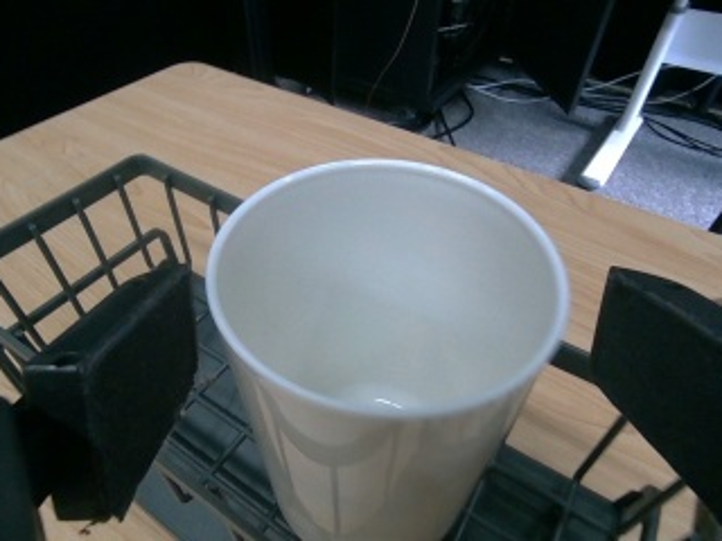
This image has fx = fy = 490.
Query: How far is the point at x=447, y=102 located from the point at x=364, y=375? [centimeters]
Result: 177.0
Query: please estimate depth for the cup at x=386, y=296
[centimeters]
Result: 15.2
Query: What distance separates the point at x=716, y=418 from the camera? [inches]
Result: 2.7
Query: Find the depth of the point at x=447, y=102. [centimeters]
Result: 178.8
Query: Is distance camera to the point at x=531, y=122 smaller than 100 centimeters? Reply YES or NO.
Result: NO.
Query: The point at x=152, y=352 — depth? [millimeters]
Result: 74
